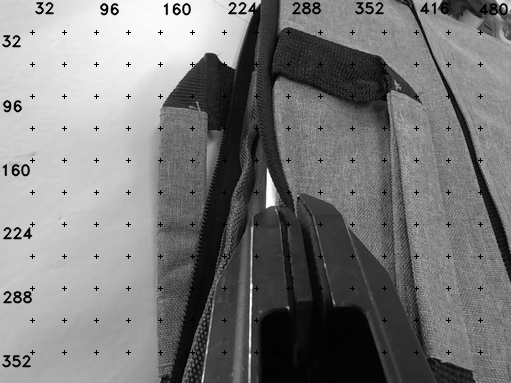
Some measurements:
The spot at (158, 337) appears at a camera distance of 0.088 meters.
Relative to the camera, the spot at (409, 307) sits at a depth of 0.083 meters.
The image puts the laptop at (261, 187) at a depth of 0.105 meters.
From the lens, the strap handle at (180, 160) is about 0.110 meters away.
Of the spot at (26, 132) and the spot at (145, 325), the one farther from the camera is the spot at (26, 132).
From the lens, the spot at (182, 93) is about 0.119 meters away.
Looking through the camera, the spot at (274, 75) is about 0.131 meters away.
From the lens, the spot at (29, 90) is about 0.122 meters away.
